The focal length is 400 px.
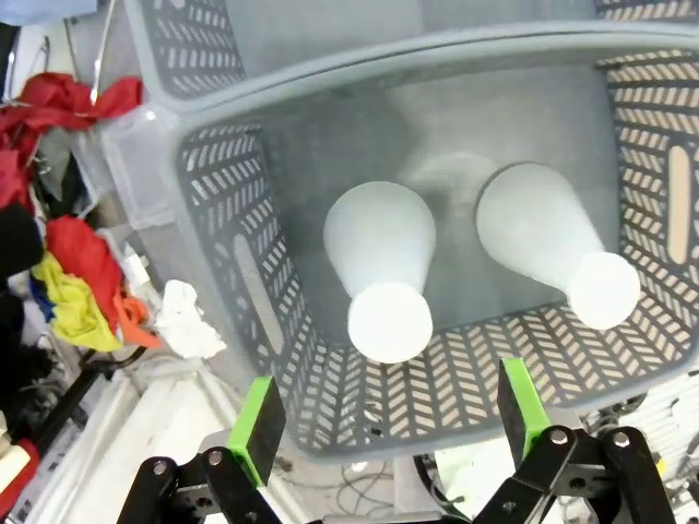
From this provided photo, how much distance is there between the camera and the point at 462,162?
0.281m

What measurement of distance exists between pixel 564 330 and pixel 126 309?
126.7cm

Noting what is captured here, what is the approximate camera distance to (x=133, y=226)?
4.105 ft

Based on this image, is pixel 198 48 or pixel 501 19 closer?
pixel 198 48

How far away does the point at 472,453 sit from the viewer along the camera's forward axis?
575mm

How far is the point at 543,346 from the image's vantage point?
28.3 cm

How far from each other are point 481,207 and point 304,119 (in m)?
0.147

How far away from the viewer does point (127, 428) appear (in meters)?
1.268

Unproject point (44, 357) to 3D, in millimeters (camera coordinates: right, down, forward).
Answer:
(-1578, 456, 1559)

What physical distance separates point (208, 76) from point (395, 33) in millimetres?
133

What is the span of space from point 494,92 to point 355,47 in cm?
10.6

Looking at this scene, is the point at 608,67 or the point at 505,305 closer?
the point at 608,67

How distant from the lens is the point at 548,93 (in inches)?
10.01

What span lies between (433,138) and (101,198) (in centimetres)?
128.8

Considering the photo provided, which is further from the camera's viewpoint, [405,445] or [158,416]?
[158,416]

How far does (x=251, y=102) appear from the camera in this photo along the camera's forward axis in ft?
0.517

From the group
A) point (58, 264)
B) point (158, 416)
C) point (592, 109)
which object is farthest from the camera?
point (158, 416)

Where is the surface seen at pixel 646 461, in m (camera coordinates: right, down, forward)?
(0.070, 0.046, 0.068)

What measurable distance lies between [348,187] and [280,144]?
0.199ft

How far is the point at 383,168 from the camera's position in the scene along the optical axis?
0.938 ft

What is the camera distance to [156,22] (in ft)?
0.501

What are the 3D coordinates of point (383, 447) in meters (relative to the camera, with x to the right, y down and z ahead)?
(0.020, 0.116, 0.239)

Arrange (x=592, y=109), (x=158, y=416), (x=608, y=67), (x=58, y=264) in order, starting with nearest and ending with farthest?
(x=608, y=67), (x=592, y=109), (x=58, y=264), (x=158, y=416)
